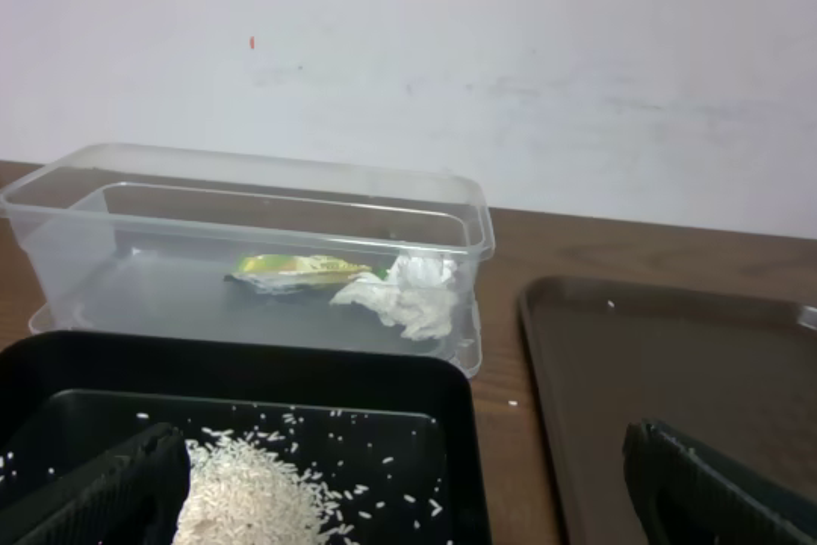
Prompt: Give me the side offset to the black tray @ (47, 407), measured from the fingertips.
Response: left by 8.5 inches

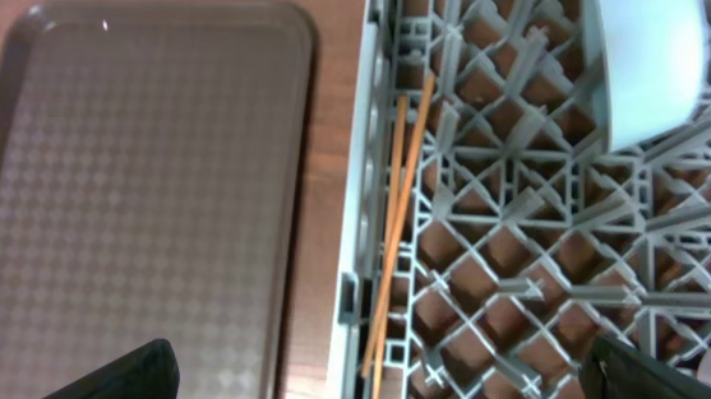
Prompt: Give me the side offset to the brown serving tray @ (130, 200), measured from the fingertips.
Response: left by 8.5 inches

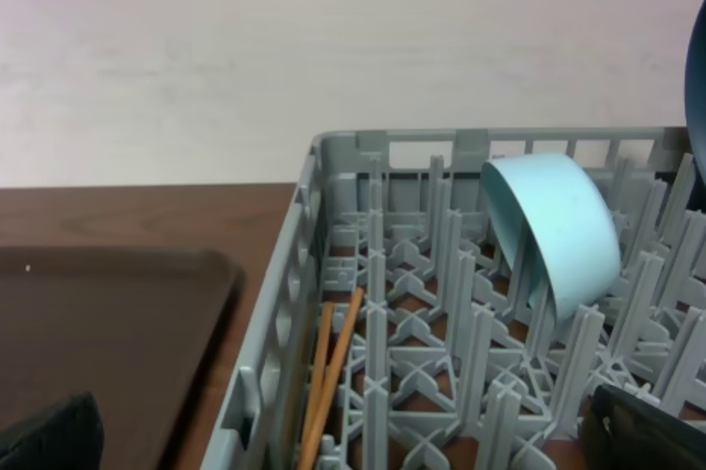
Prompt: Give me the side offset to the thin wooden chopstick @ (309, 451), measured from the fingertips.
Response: left by 0.5 inches

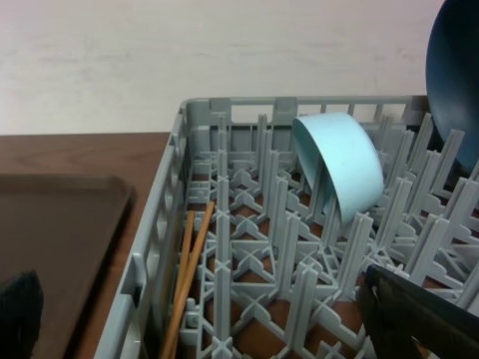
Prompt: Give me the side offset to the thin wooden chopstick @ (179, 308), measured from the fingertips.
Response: left by 0.5 inches

